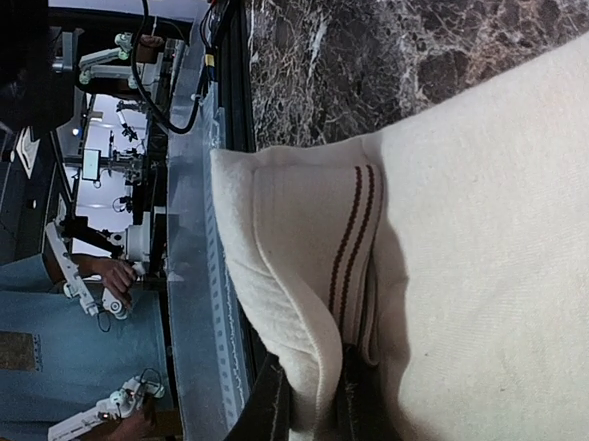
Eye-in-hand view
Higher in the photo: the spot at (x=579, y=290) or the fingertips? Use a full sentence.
In the photo, the spot at (x=579, y=290) appears higher than the fingertips.

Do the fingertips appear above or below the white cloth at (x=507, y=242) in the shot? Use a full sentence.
The fingertips appear below the white cloth at (x=507, y=242) in the shot.

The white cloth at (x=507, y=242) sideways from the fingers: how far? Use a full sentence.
Lining my fingers up with the white cloth at (x=507, y=242) takes a sideways move of 3.9 cm right.

